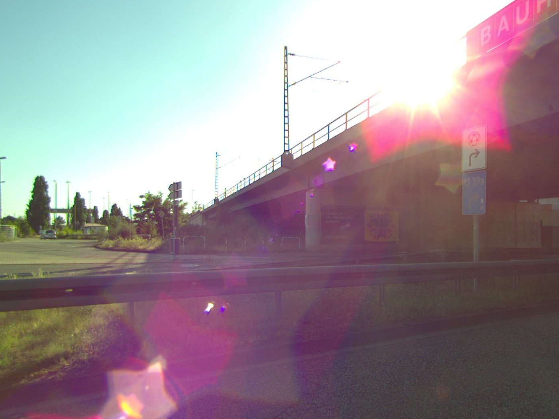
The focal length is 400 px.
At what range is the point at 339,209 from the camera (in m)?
31.3

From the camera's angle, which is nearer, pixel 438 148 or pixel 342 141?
pixel 438 148

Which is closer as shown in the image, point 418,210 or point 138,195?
point 418,210

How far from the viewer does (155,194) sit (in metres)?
54.0

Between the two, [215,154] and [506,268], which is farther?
[215,154]

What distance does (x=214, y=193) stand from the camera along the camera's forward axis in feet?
233

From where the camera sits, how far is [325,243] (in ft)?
101

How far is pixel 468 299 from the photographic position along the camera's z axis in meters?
6.98

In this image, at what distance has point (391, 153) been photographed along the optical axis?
20946 mm

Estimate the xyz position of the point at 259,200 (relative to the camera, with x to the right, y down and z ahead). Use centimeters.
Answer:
(-260, -112, 5237)

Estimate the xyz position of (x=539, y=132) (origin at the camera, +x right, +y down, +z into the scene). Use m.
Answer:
(9.80, -2.77, 14.98)

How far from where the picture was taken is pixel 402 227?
3403cm

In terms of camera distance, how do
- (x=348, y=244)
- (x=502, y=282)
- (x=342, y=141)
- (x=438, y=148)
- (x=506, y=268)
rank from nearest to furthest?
(x=506, y=268) < (x=502, y=282) < (x=438, y=148) < (x=342, y=141) < (x=348, y=244)

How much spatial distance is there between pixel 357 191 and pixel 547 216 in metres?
26.6

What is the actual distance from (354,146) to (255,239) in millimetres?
10649

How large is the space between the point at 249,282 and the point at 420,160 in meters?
18.4

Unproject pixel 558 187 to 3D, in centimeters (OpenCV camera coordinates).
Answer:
(2463, -182, 3489)

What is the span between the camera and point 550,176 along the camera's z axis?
2724cm

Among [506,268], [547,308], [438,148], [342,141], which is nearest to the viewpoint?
[547,308]

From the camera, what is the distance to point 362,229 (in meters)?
32.3

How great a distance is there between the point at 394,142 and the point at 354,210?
38.6 ft

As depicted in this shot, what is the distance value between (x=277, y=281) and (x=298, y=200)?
157ft

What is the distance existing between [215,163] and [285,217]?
16.3 m
